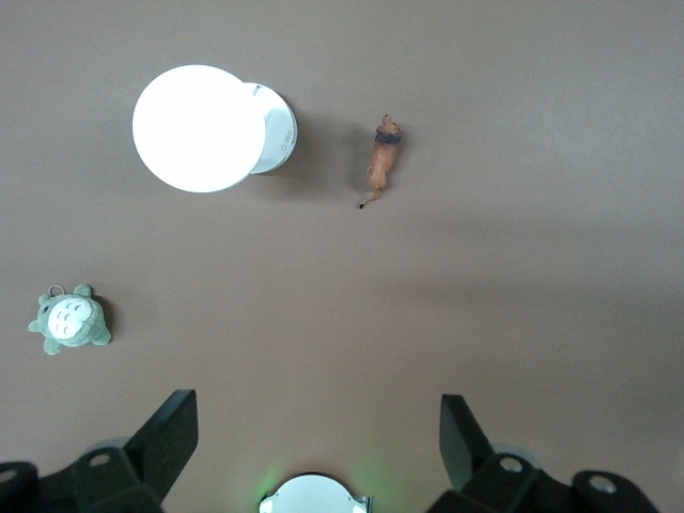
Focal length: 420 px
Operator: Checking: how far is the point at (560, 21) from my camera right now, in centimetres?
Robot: 54.7 centimetres
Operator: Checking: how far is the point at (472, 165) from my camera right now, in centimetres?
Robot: 59.4 centimetres
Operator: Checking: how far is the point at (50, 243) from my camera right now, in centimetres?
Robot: 63.3 centimetres
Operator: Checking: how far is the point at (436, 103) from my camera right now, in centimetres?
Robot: 57.5 centimetres
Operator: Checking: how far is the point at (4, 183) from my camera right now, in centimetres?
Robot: 61.2 centimetres
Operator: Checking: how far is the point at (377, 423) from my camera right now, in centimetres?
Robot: 69.7 centimetres
